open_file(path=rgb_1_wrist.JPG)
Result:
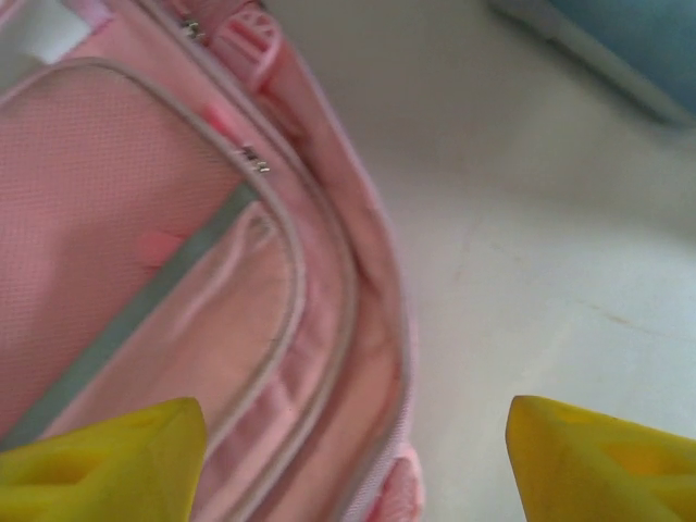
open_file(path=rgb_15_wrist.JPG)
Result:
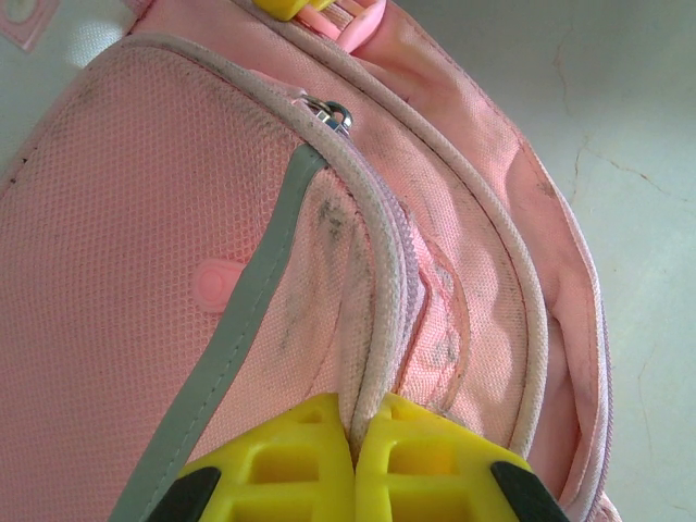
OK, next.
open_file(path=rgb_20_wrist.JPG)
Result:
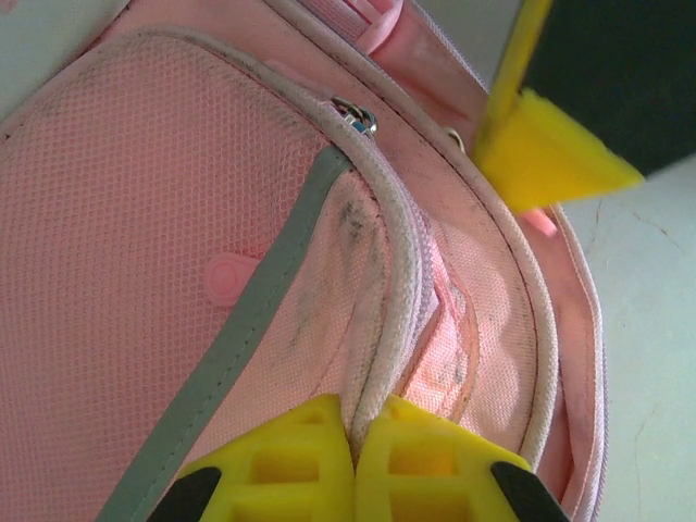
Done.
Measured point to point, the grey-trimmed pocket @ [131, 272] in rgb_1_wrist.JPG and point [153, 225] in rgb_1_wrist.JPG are 20 mm apart.
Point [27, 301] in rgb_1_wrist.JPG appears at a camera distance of 163 mm.
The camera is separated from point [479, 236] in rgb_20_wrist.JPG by 113 mm.
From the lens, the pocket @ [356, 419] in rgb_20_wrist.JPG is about 78 mm away.
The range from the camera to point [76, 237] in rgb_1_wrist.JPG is 166 mm.
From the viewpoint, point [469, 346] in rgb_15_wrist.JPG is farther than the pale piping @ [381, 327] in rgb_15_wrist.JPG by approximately 30 mm.
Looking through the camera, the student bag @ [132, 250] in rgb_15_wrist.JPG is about 112 mm away.
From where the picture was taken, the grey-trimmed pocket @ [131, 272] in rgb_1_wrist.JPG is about 167 mm away.
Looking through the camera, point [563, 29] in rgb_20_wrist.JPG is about 89 mm away.
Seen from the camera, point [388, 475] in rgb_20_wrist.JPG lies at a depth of 61 mm.
